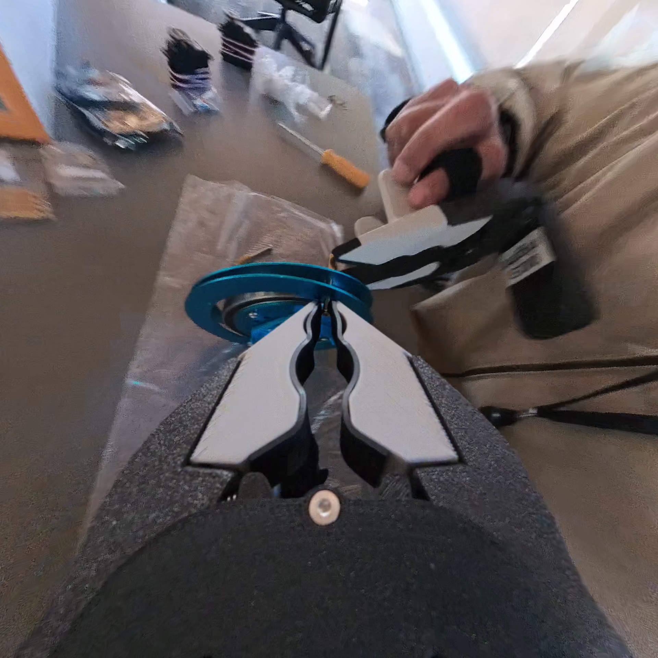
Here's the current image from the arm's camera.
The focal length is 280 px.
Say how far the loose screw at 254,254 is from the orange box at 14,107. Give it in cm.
Roughly 20.5 cm.

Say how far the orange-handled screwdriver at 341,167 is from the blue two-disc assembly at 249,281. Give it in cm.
Roughly 30.2 cm.

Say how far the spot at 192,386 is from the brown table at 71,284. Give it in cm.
Roughly 11.6 cm.

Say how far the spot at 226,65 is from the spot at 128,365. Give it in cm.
Roughly 43.6 cm.

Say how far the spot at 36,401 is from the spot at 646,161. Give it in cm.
Roughly 44.1 cm.

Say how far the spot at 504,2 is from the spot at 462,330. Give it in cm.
Roughly 313.2 cm.

